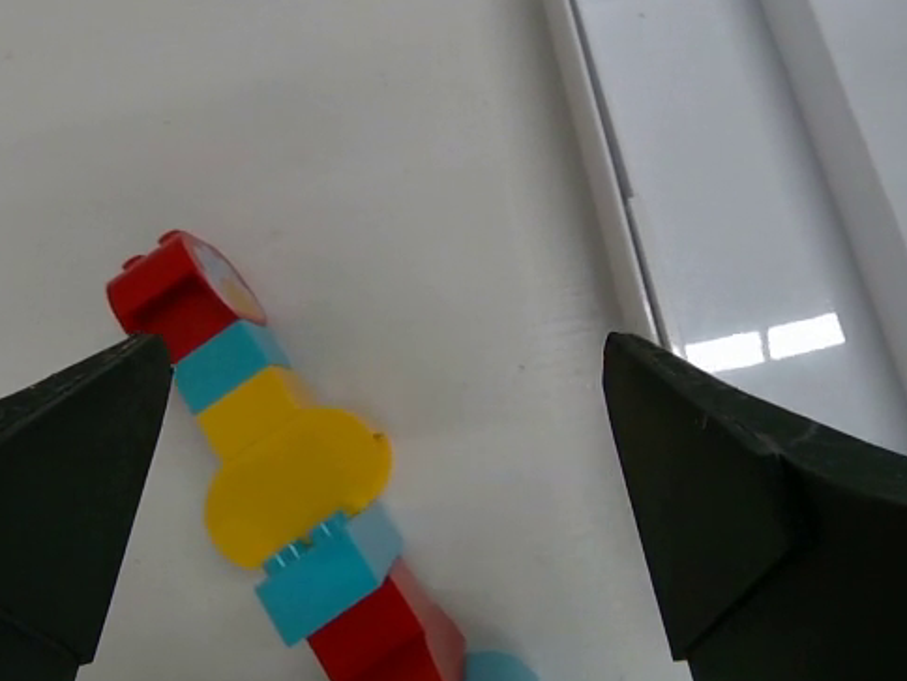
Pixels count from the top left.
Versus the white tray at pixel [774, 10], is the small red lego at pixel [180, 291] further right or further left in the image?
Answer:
left
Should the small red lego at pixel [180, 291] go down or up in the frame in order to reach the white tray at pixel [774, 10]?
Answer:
up
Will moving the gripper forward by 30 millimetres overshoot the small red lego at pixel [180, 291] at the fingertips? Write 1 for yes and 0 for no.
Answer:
0
